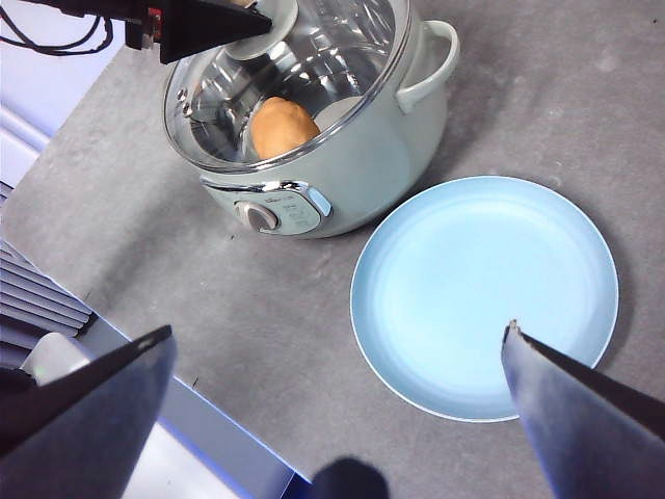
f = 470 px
offset from gripper axis to the potato at pixel [283, 125] (mm) = left by 50, then up by 24
measured fingertip distance to the plate at pixel [484, 295] (mm) = 274
